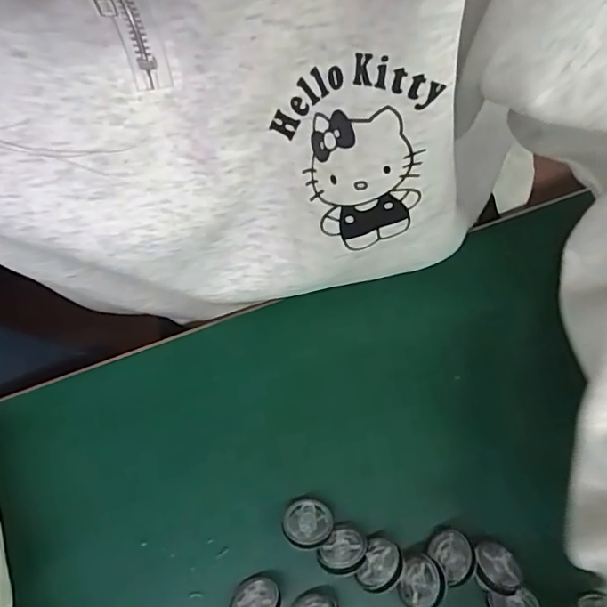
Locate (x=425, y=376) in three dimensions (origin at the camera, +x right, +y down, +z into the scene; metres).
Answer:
(0.070, 0.041, 0.306)

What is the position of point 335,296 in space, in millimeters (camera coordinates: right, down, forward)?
(20, -4, 328)

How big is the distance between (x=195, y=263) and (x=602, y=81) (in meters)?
0.191

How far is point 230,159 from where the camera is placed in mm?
237

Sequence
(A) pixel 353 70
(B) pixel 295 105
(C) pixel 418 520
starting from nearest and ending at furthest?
(A) pixel 353 70
(B) pixel 295 105
(C) pixel 418 520

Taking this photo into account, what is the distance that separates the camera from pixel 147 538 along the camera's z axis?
11.15 inches

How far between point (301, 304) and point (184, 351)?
7.4cm

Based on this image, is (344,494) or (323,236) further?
(344,494)

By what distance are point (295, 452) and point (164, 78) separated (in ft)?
0.653

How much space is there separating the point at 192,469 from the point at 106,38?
21.3 centimetres

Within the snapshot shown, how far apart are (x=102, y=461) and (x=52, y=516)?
0.112ft

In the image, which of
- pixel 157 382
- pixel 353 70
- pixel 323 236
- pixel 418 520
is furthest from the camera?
pixel 157 382

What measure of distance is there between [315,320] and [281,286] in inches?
1.94

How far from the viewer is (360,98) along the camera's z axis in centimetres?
20.6

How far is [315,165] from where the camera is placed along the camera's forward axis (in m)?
0.233

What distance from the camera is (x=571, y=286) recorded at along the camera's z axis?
281 millimetres

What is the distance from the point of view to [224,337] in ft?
1.067

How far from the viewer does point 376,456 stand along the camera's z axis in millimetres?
299

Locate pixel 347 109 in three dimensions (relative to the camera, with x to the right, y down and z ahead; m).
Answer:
(0.017, -0.075, 0.212)

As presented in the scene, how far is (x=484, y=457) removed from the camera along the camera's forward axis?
0.285 meters

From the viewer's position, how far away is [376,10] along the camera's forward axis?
0.622 feet

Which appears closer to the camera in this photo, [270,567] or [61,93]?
[61,93]

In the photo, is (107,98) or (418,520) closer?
(107,98)
